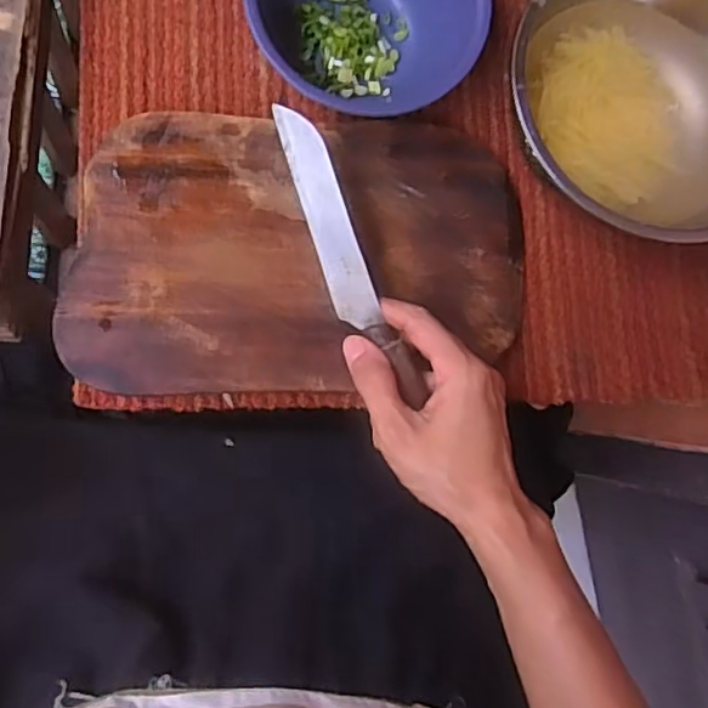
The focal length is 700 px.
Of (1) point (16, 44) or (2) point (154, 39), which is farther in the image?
(2) point (154, 39)

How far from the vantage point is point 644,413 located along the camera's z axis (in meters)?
0.722

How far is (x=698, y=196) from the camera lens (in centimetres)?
50.2

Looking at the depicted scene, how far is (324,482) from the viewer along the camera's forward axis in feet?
1.635

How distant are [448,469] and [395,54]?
0.955 ft

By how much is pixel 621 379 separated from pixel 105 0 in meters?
0.440

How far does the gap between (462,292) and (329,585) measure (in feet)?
0.673

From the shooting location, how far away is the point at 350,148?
462 mm

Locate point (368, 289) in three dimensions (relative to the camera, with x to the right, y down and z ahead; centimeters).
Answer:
(0.7, -3.9, 41.4)

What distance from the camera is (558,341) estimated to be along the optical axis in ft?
1.658

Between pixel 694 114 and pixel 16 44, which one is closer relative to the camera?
pixel 16 44

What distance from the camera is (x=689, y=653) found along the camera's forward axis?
0.869 m

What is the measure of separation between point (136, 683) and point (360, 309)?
24.1 cm

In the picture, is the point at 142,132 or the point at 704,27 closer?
the point at 142,132

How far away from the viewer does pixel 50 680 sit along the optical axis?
0.386 metres

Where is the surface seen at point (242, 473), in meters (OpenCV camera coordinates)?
(-0.081, 0.083, 0.493)

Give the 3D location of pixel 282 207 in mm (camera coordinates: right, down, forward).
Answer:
(-48, -97, 449)

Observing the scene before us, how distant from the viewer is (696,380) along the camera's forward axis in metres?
0.520

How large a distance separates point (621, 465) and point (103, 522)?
1.922ft

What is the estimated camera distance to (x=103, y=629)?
401mm

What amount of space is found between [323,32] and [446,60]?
87 millimetres

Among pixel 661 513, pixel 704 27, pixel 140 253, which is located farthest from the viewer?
pixel 661 513

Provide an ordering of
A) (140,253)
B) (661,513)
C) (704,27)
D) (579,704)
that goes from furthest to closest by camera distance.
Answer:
(661,513), (704,27), (140,253), (579,704)
